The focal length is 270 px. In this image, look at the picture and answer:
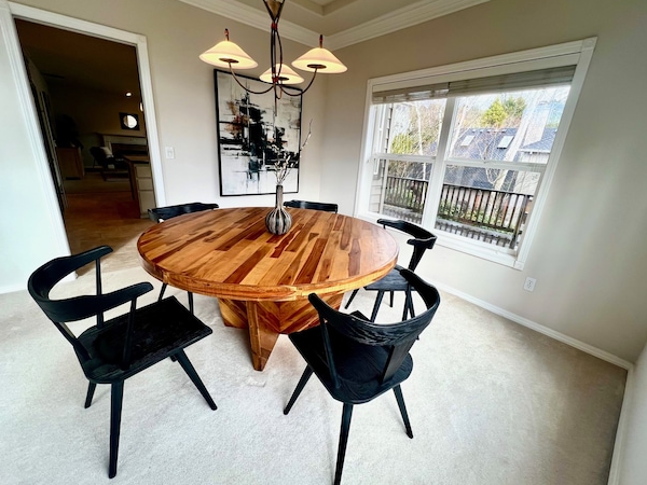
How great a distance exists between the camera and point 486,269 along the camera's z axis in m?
2.47

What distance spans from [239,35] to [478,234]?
3.15 metres

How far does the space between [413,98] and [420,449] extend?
286cm

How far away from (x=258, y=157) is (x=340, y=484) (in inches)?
120

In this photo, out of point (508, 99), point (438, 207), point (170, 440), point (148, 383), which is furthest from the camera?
point (438, 207)

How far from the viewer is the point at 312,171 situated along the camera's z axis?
3.84m

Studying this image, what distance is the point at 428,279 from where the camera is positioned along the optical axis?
2.94 metres

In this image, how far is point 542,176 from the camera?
2.07 m

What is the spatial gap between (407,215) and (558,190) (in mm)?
1405

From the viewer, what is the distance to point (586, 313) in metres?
2.00

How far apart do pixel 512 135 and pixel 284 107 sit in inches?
95.2

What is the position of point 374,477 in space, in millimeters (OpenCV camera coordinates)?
(218, 1002, 1158)

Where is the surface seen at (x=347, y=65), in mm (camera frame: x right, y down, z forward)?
(291, -2132, 3286)

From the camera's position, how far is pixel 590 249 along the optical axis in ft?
6.34

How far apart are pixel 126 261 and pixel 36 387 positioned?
5.74ft

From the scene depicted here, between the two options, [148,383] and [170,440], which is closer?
[170,440]

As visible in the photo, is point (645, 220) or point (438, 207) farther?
point (438, 207)

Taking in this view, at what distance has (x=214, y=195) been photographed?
10.3 feet

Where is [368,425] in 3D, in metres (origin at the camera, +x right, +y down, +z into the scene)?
(0.23, 0.93, 1.38)

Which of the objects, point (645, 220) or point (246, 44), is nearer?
point (645, 220)

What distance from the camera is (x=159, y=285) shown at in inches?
103

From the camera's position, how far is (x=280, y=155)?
3442 millimetres

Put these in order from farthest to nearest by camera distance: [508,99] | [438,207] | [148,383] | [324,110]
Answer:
1. [324,110]
2. [438,207]
3. [508,99]
4. [148,383]
